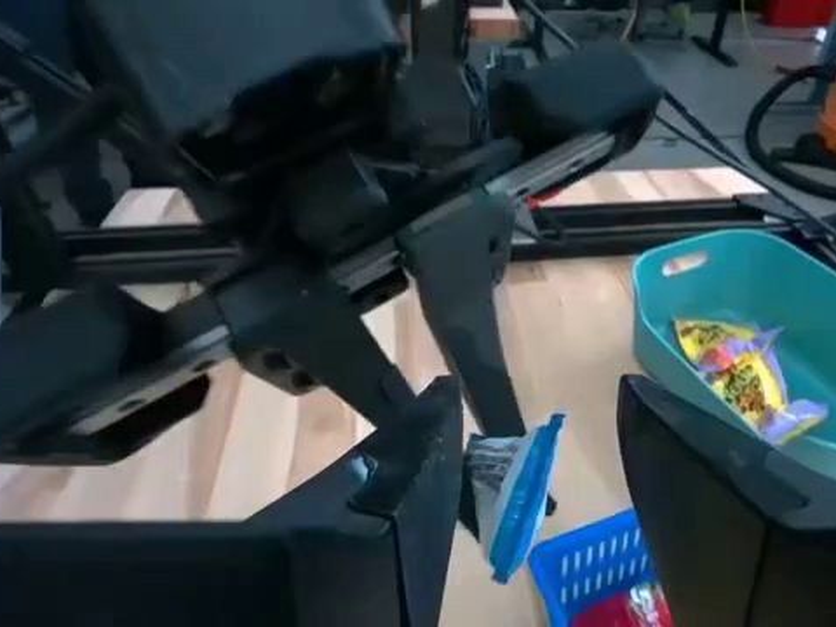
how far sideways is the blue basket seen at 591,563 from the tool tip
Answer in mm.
36 millimetres right, approximately.
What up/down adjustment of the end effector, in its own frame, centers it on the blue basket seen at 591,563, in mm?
Looks like 167 millimetres down.
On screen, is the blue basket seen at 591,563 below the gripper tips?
Yes.
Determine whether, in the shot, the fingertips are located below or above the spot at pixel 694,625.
In the shot, the fingertips are above the spot at pixel 694,625.
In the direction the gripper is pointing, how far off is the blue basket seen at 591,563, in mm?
Close to 129 millimetres.
